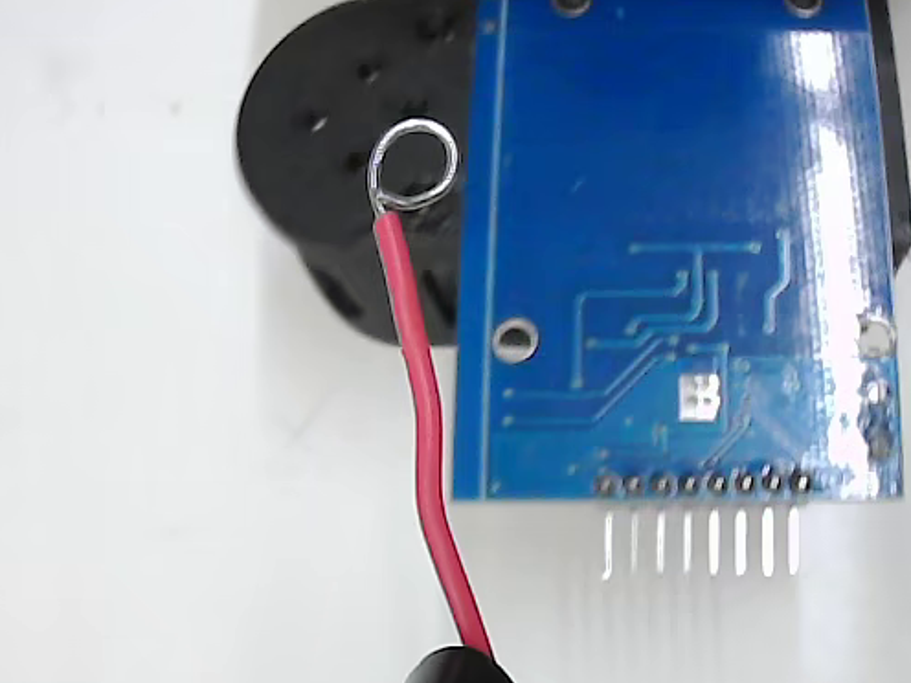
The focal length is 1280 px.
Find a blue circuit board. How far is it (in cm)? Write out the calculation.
Position in the image: (678, 268)
Opposite edges: (465, 237), (889, 237)
Span in pixels = 889 - 465 = 424 px
Physical span ≈ 8.6 cm
Depth = focal length × physical span / span in pixels = 1280 × 8.6 / 424 = 26.0 cm
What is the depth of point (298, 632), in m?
0.318
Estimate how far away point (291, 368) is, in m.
0.335
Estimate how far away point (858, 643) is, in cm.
31.2
